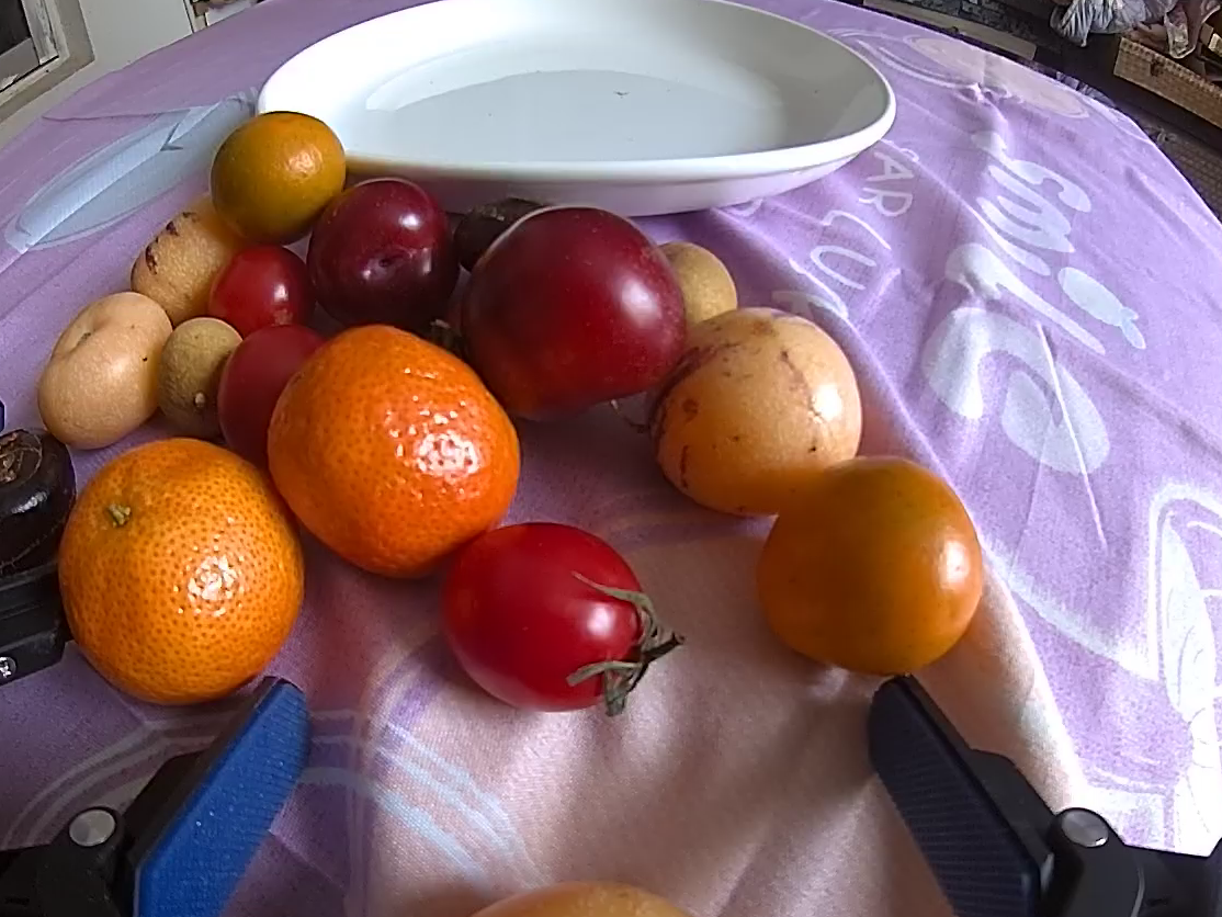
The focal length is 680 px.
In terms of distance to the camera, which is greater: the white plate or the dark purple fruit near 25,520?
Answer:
The white plate
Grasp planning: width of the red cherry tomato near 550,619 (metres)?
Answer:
0.034 m
